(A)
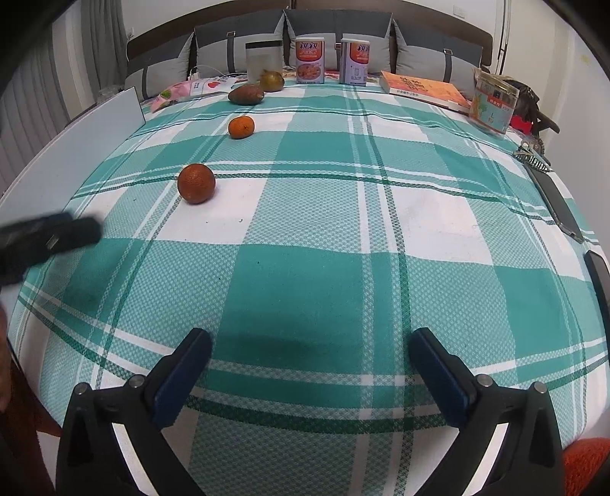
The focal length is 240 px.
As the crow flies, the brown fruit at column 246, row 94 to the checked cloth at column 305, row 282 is 0.350 metres.
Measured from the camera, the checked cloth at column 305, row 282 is 0.127 metres away.
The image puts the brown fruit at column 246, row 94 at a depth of 0.303 metres.
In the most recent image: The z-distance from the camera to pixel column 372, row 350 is 0.105 metres.
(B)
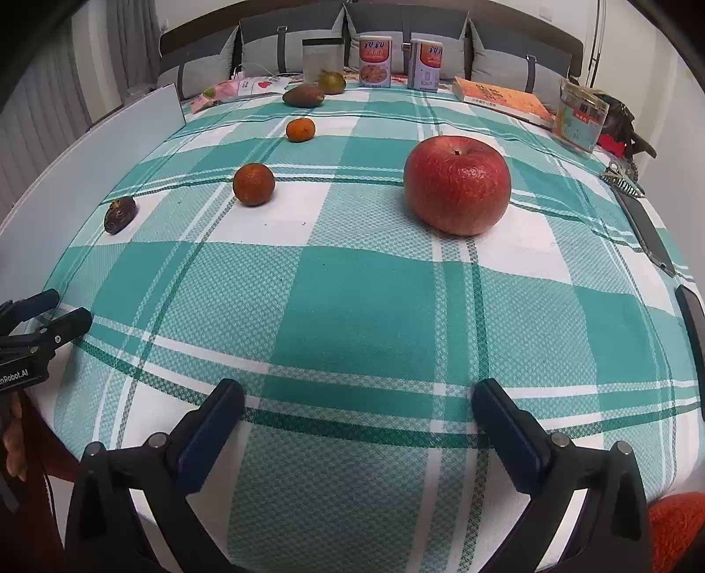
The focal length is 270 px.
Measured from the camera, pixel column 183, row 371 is 0.112 metres away.
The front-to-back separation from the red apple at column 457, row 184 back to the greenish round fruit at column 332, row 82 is 0.224 metres.
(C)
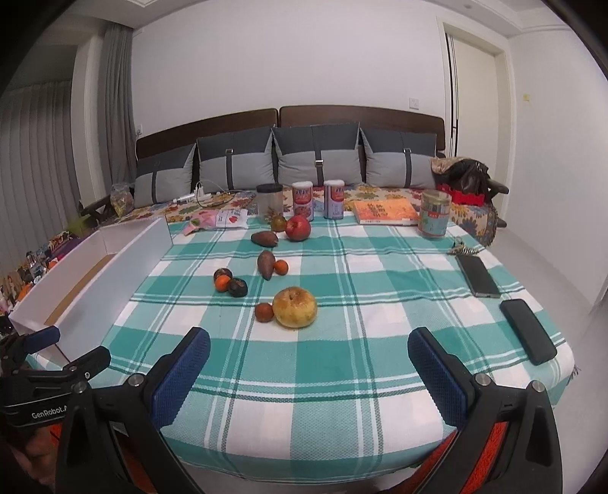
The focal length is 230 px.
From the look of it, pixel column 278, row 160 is 1.455 metres from the camera.
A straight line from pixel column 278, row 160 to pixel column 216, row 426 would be 1.522 metres long.
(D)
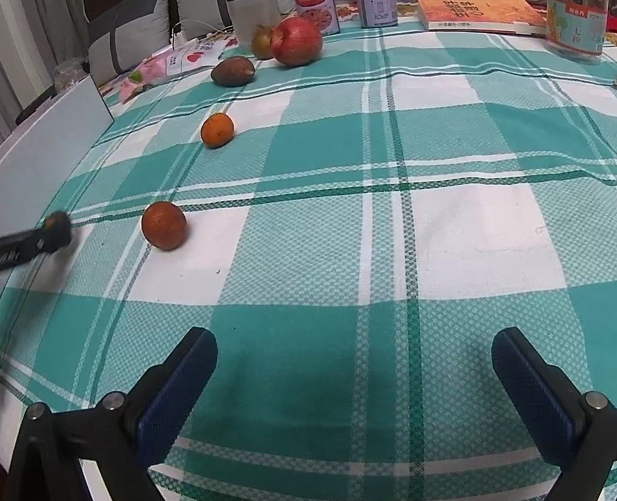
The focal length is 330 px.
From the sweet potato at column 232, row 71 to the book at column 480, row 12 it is 0.388 metres.
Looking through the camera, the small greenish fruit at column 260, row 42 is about 0.400 metres away.
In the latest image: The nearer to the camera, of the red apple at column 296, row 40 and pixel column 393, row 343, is pixel column 393, row 343.
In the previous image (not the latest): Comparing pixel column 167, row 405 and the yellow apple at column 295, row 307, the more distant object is the yellow apple at column 295, row 307.
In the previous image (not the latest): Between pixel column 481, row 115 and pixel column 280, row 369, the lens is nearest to pixel column 280, row 369.
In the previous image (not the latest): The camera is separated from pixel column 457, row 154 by 1.728 metres.
